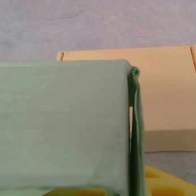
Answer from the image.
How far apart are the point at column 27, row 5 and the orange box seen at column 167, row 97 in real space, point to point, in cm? 32.0 centimeters or so.
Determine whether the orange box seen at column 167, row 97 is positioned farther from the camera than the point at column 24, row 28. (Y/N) N
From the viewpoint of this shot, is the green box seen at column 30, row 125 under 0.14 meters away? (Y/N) Y
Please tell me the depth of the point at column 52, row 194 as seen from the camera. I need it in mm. About 69 millimeters from the camera.
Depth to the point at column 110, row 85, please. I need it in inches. Its depth is about 2.9 inches.
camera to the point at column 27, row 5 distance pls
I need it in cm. It's about 40.3 centimeters away.
